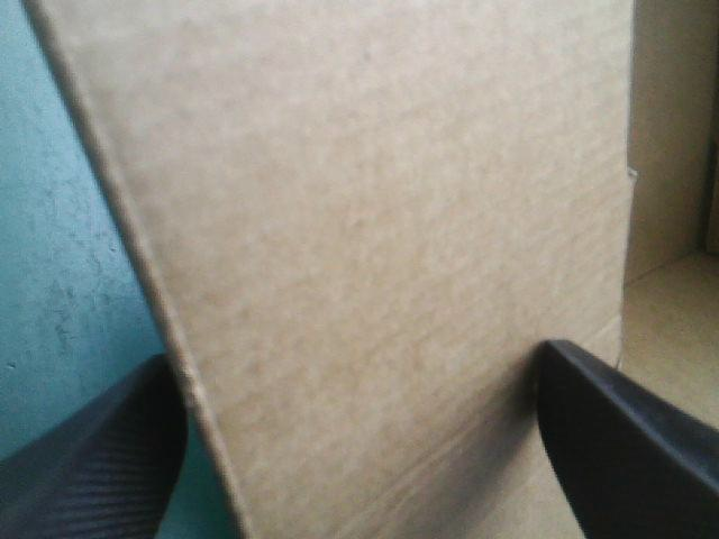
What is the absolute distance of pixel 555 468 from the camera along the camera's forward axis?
0.113 metres

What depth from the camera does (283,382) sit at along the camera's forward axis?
81 millimetres

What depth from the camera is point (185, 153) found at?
0.066 m

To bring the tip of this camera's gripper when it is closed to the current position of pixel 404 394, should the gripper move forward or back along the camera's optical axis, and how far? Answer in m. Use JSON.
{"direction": "back", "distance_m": 0.024}

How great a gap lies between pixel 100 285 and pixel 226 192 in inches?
10.85

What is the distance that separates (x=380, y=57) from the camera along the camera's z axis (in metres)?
0.078

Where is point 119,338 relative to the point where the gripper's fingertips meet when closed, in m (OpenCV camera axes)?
(-0.131, 0.022, 0.188)

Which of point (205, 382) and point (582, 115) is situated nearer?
point (205, 382)

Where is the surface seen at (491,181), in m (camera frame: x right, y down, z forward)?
(0.024, -0.011, 0.097)

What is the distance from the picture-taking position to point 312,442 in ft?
0.284

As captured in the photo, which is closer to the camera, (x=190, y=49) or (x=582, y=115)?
(x=190, y=49)

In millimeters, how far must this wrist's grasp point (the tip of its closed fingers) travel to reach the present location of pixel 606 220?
65

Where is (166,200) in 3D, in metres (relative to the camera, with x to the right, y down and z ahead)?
(-0.022, -0.005, 0.065)

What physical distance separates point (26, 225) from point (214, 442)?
28.4 cm

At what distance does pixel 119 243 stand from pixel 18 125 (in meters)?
0.088

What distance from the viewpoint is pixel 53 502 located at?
7.1 cm

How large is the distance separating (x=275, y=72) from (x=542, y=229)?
64mm

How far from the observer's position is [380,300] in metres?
0.088

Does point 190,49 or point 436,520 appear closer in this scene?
point 190,49

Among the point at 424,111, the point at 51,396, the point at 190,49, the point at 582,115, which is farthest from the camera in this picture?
the point at 51,396

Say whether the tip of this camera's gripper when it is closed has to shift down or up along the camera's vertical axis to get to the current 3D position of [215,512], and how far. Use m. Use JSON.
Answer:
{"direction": "down", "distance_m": 0.113}

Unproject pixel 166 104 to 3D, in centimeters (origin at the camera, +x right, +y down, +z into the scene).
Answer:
(-2.1, -1.6, 6.3)

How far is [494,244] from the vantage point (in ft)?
0.333

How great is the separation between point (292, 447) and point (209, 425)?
0.015 metres

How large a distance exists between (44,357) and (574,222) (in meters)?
0.278

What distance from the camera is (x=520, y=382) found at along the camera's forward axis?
11.7 cm

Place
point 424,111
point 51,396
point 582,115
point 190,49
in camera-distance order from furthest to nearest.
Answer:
point 51,396, point 582,115, point 424,111, point 190,49
